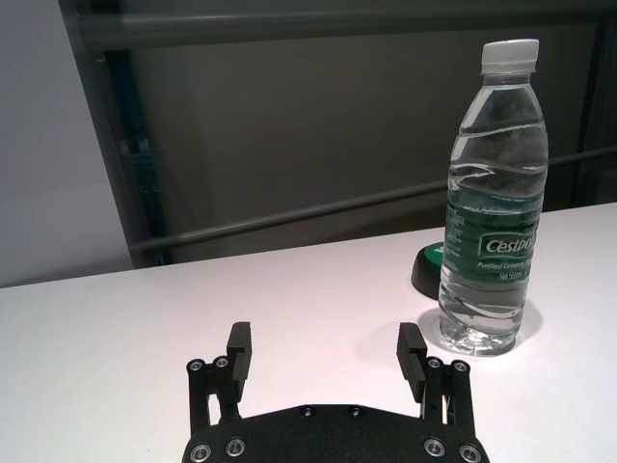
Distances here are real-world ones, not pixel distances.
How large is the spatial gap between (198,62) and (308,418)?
32.52 inches

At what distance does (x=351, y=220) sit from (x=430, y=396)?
0.934m

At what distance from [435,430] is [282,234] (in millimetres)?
901

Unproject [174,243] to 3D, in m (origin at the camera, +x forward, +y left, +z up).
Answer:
(0.735, 0.254, -0.025)

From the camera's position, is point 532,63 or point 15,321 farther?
point 15,321

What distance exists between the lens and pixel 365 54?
89.3 cm

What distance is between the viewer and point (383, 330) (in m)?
0.342

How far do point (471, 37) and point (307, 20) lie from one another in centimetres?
54.5

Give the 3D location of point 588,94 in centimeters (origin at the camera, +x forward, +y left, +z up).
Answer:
(117.5, -89.0, 42.9)

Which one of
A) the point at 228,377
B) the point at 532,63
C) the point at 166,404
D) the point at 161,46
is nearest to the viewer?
the point at 228,377

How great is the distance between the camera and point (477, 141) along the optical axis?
0.252 m

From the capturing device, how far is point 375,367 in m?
0.299

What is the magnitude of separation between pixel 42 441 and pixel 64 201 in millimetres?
326

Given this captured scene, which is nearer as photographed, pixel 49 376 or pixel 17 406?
pixel 17 406

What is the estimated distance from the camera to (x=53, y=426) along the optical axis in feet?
0.886

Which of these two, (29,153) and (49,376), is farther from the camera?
(29,153)

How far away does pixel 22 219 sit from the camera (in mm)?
484

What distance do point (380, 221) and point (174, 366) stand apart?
85.1cm

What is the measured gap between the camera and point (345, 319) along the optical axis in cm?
36.1

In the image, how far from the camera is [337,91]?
0.905 m

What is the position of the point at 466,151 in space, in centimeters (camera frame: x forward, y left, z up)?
(26.0, -11.1, 5.4)

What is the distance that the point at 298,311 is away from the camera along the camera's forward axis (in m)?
0.383

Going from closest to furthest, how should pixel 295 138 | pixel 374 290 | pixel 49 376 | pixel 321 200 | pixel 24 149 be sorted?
pixel 49 376 → pixel 374 290 → pixel 24 149 → pixel 295 138 → pixel 321 200
